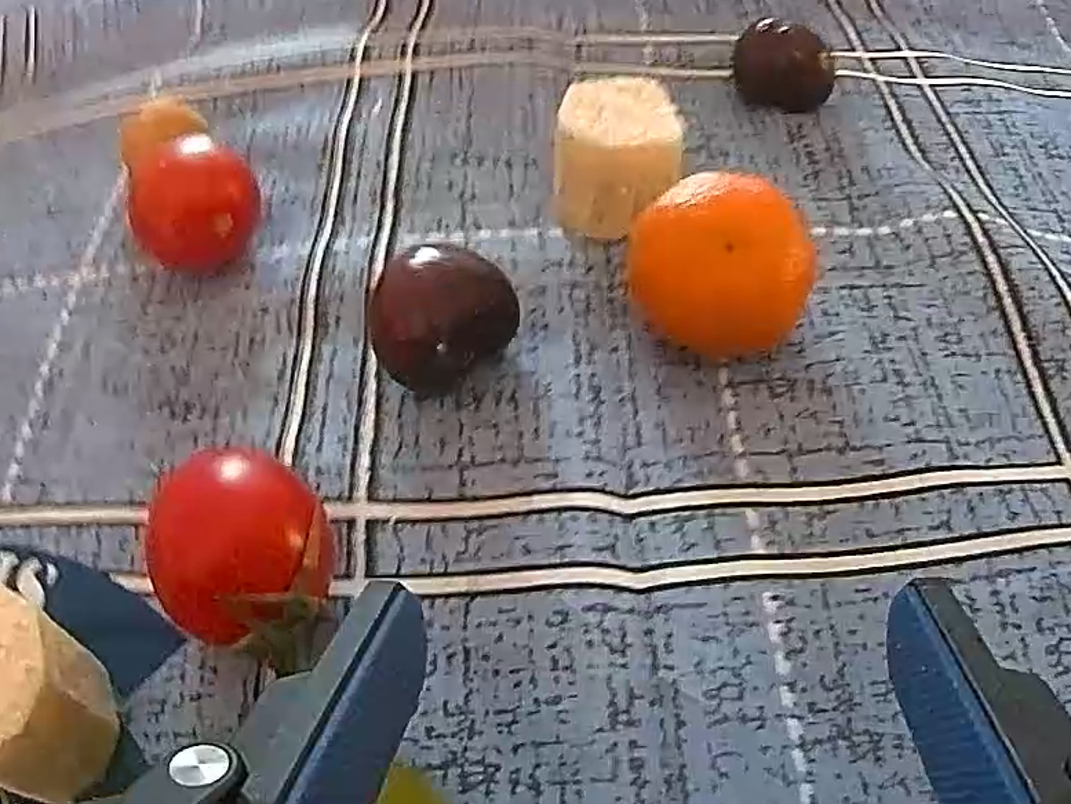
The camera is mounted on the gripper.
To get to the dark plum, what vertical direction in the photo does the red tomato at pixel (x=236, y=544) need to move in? Up
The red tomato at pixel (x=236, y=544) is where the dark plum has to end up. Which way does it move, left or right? Left
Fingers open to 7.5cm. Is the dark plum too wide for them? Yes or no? No
